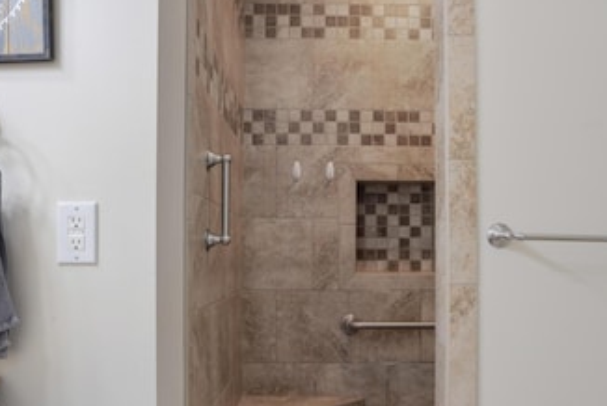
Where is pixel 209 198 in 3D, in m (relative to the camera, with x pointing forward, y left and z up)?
(2.00, 0.30, 0.01)

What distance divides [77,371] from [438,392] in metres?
0.94

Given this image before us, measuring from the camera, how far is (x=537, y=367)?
153 centimetres

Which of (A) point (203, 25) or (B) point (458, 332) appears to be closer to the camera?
(B) point (458, 332)

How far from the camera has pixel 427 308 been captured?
2.83m

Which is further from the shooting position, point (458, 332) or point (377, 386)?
point (377, 386)

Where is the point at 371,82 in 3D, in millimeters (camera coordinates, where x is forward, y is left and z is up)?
(2944, -331, 563)

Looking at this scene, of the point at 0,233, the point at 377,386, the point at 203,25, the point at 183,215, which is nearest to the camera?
the point at 0,233

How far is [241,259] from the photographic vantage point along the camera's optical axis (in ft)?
9.23

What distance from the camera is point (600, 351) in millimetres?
1536

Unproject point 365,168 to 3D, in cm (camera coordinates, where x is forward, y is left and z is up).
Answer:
(290, -30, 16)

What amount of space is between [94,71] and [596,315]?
1368 mm

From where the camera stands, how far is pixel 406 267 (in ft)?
9.59

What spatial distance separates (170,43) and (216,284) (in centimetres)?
90

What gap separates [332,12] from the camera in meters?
2.99

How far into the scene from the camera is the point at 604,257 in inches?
61.5

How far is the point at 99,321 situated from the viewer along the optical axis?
1.29 metres

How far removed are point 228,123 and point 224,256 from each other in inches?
21.2

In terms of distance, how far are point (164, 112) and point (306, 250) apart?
1.56 metres

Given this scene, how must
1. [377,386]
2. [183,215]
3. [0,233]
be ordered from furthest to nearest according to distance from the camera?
[377,386]
[183,215]
[0,233]

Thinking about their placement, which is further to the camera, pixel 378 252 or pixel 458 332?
pixel 378 252

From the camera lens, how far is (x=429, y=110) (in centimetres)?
292

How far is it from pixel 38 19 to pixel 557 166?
1.29 metres
